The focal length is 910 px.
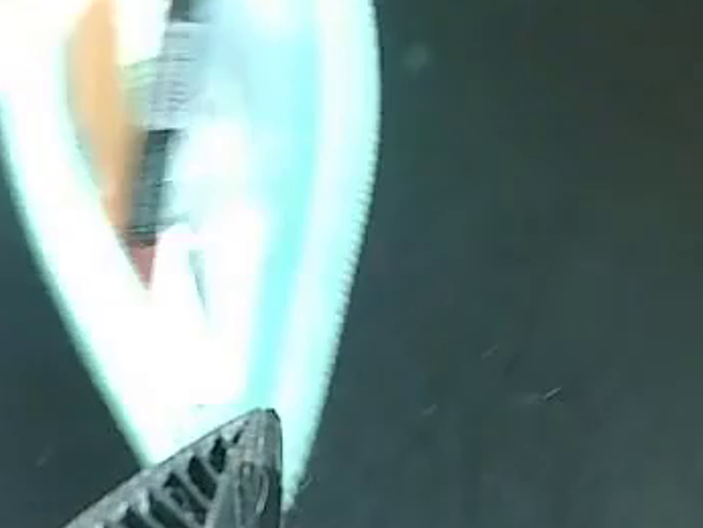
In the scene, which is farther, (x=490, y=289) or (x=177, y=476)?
(x=490, y=289)

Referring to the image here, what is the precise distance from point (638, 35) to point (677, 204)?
0.082m

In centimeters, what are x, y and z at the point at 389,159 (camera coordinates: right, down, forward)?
(1.6, -4.3, 38.3)

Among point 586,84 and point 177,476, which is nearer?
point 177,476

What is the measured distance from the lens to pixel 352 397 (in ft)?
1.149

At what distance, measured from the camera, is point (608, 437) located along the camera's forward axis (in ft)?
1.185

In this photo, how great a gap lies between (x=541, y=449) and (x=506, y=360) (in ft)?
0.122

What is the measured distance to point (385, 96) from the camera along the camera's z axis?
1.288 feet

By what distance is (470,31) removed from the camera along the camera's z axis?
16.14 inches

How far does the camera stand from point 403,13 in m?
0.408

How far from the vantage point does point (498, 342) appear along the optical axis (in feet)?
1.200

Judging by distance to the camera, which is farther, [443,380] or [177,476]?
[443,380]

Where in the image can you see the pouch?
(320,124)

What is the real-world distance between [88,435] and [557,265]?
19.8 centimetres

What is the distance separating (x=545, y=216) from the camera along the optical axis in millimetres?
386

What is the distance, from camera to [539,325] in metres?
0.370

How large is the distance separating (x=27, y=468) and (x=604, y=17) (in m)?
0.311

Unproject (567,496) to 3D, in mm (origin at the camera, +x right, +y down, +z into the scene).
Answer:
(84, 90, 352)
